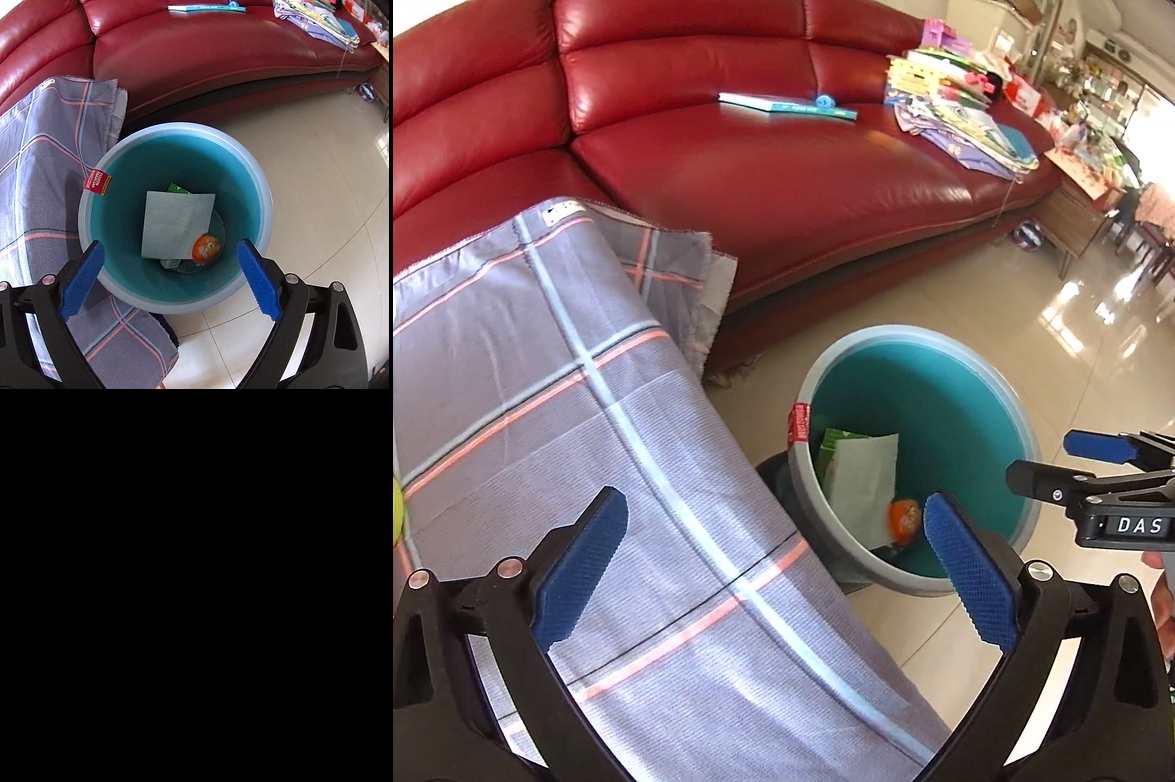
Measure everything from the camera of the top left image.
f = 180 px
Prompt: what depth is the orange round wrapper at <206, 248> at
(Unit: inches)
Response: Looks like 12.8 in.

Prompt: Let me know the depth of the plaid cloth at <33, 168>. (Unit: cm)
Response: 19.4 cm from the camera.

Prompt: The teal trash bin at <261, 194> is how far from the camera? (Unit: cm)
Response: It's roughly 18.5 cm from the lens.

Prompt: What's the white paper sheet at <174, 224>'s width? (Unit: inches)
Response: 4.7 in, roughly.

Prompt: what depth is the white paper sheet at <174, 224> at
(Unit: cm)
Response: About 33.0 cm from the camera.

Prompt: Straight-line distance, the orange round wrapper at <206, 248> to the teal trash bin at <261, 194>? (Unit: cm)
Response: The distance is about 17.5 cm.

